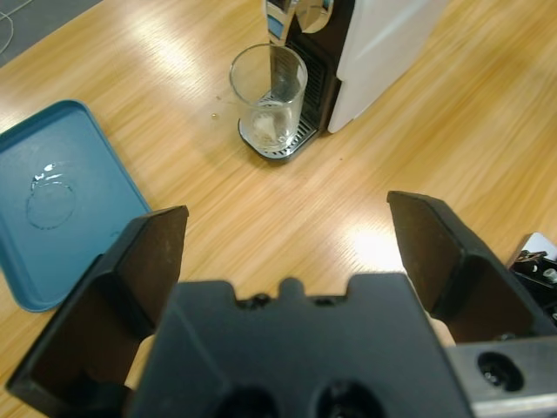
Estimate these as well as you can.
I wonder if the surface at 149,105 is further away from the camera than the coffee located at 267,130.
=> yep
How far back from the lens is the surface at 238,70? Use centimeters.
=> It's about 26cm away.
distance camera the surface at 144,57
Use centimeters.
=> Roughly 37cm.
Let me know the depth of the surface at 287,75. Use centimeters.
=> Approximately 28cm.
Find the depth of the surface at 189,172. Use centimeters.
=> 33cm, roughly.
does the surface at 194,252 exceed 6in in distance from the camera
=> yep
